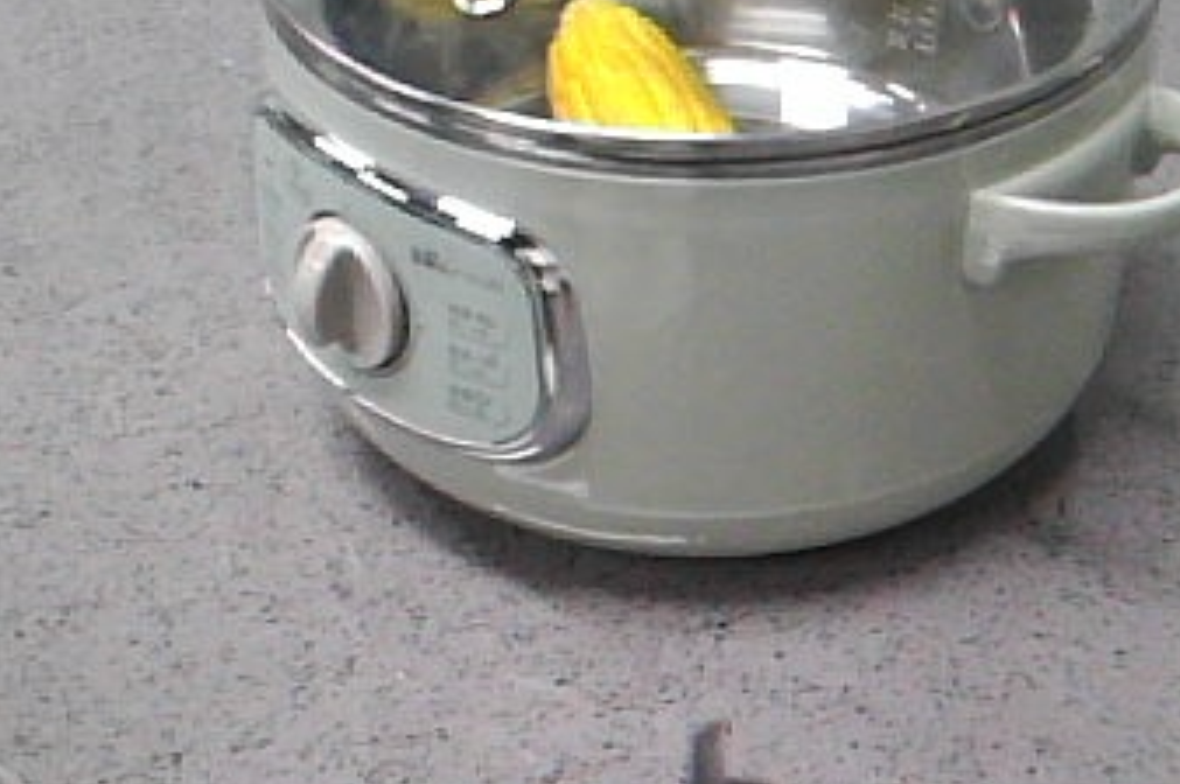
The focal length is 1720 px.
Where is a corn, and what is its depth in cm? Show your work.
Location: (632, 75)
Edges: (547, 52), (700, 68)
Size in pixels = sqrt((700 - 547)**2 + (68 - 52)**2) = 154 px
True size ~ 4.7 cm
Distance = focal length * true size / size in pixels = 1720 * 4.7 / 154 = 52.5 cm
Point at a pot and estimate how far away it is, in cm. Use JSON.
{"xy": [765, 327], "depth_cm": 39.7}
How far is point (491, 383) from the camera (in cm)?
41.3
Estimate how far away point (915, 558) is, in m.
0.475
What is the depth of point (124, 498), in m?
0.495
